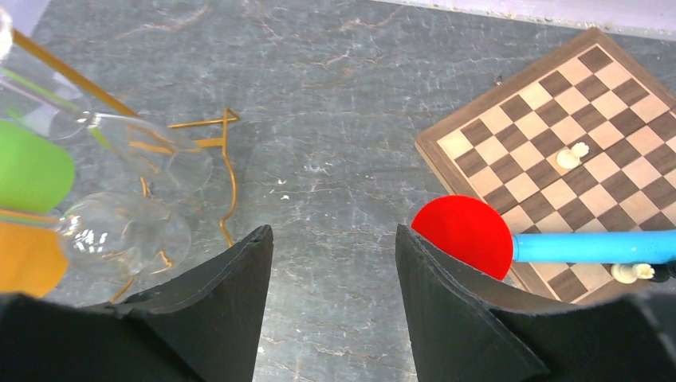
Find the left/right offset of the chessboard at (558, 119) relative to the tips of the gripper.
0.283 metres to the right, roughly.

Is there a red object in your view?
Yes, there is a red object in view.

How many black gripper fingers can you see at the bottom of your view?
Two gripper fingers

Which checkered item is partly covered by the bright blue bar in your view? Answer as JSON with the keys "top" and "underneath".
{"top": "bright blue bar", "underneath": "chessboard"}

